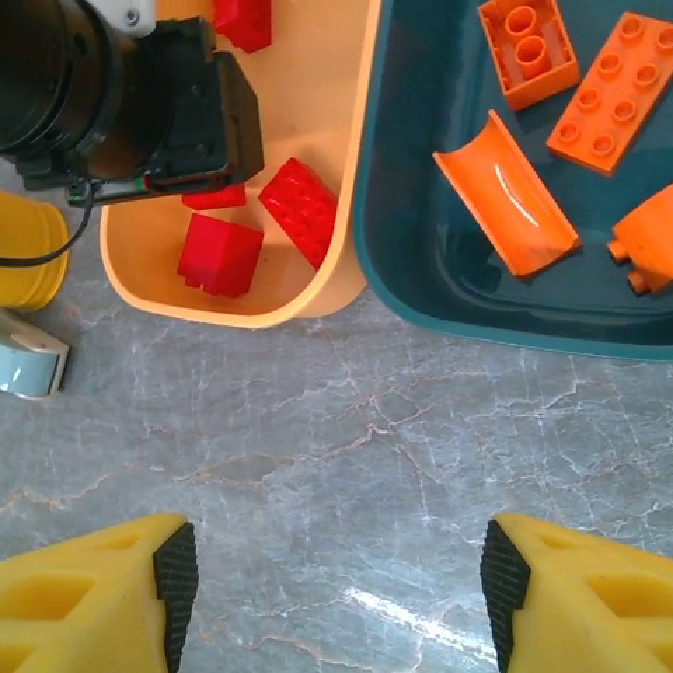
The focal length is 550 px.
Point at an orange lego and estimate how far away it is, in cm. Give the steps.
Position in the image: (644, 52)
Edge pixels: (590, 71), (653, 109)
Size in the image = sqrt((653 - 590)^2 + (109 - 71)^2) = 74 px
True size ≈ 3.2 cm
Depth = focal length * true size / size in the image = 550 * 3.2 / 74 = 23.8 cm
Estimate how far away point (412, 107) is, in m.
0.256
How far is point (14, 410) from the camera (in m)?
0.458
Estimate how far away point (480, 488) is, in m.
0.266
